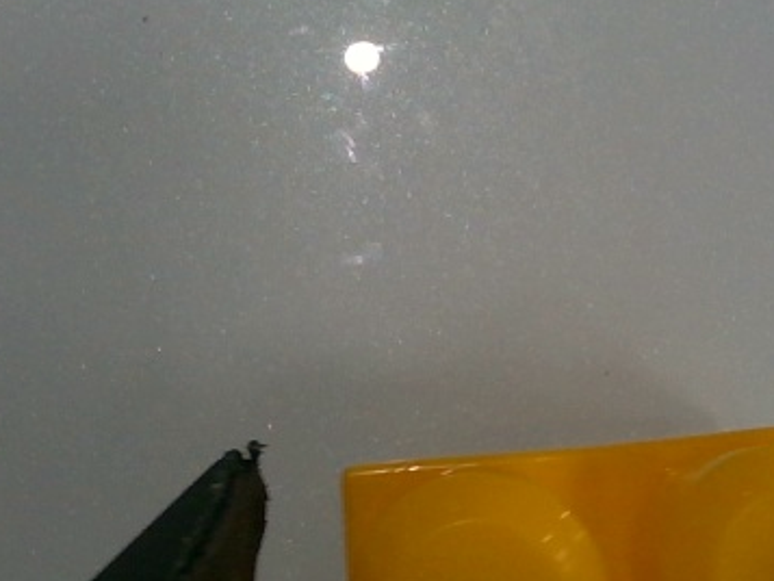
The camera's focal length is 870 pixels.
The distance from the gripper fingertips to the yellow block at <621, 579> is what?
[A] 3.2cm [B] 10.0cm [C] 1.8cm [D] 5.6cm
[C] 1.8cm
